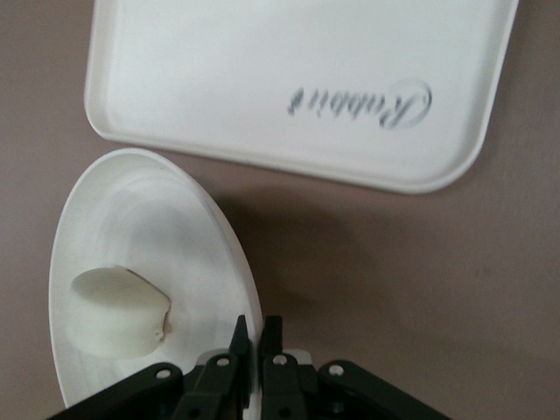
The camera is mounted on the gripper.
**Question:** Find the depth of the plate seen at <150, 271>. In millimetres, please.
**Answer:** 211 millimetres from the camera.

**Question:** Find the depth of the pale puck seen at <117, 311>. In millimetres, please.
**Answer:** 192 millimetres from the camera.

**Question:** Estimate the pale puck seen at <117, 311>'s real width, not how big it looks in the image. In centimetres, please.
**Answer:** Somewhere near 5.4 centimetres.

